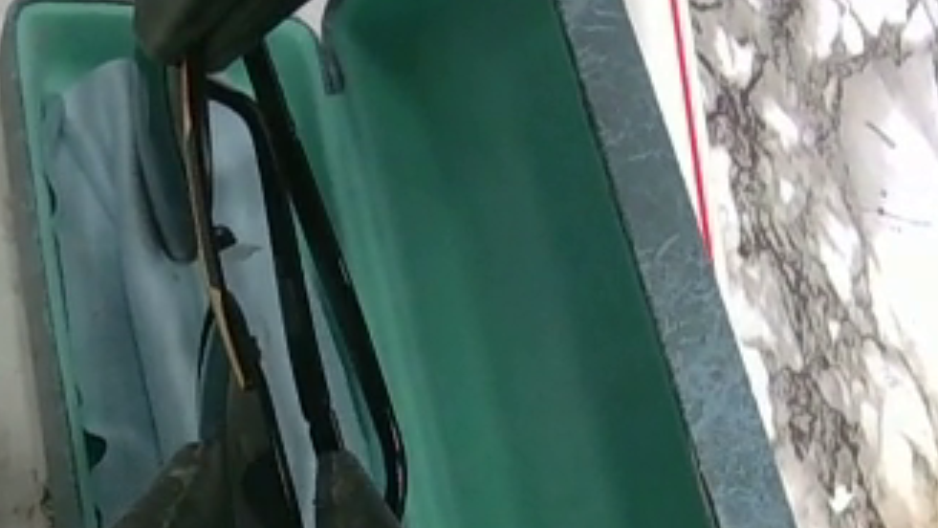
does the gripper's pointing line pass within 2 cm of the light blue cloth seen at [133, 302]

no

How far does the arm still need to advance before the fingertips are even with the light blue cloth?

5.5 cm

